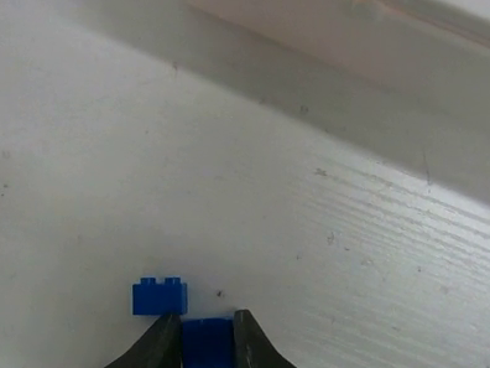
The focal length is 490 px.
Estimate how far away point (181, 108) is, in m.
0.156
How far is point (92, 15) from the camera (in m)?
0.161
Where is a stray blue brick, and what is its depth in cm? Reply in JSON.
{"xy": [152, 297], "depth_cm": 15.1}
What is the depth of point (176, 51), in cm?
15.7
